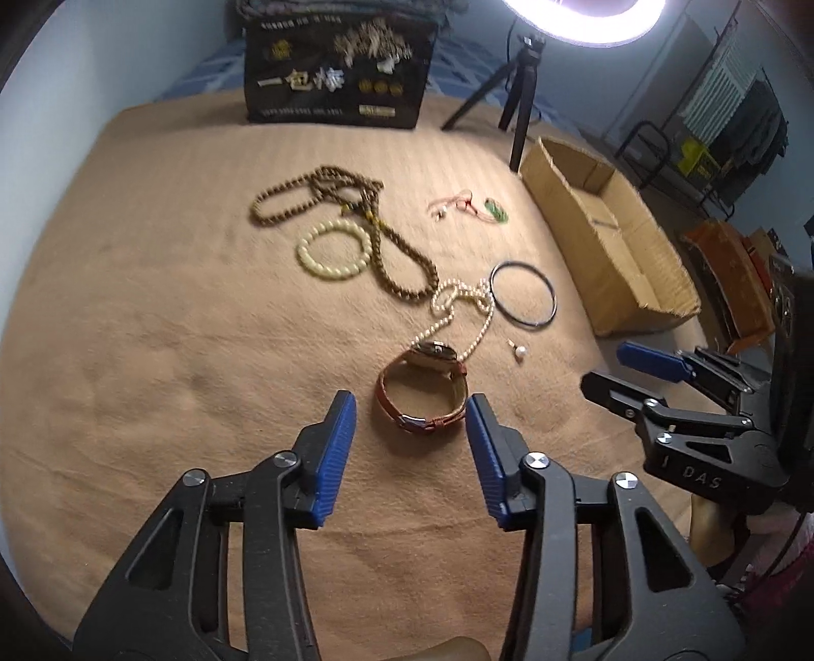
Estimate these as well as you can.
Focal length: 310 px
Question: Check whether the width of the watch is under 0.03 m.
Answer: no

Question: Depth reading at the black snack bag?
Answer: In camera coordinates, the black snack bag has a depth of 0.286 m.

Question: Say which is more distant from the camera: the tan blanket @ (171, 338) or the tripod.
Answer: Between the tan blanket and the tripod, the more distant from the lens is the tripod.

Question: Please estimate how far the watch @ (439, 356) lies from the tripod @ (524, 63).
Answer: The vector from the watch @ (439, 356) to the tripod @ (524, 63) has a length of 0.393 m.

